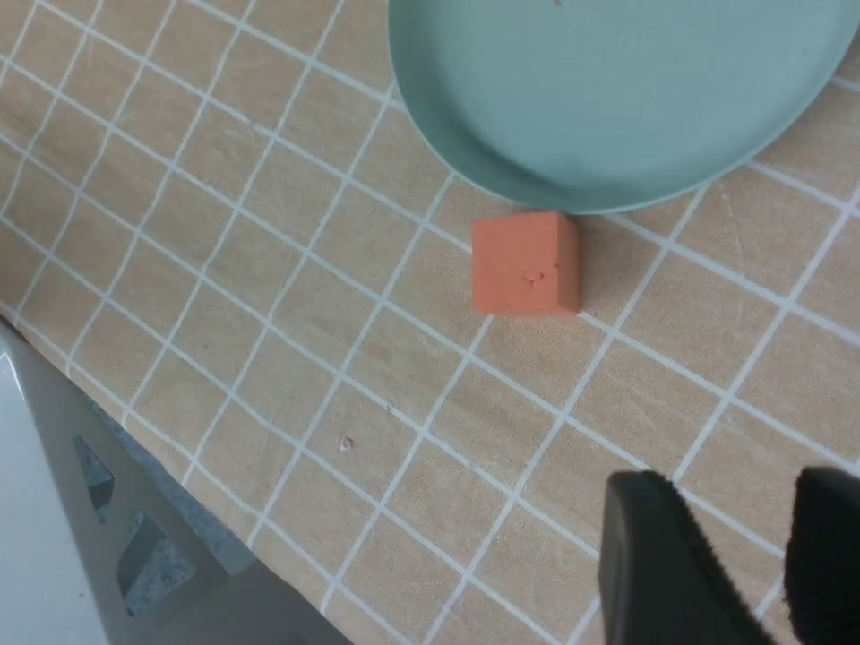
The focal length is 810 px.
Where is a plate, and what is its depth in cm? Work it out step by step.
Position in the image: (589, 104)
Endpoints: (406, 106), (807, 106)
Apparent size = 807 - 406 = 401 px
Real size ≈ 15.6 cm
Depth = focal length · real size / apparent size = 810 · 15.6 / 401 = 31.5 cm
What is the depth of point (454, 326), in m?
0.35
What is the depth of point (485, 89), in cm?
35.5
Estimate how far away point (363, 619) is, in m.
0.36
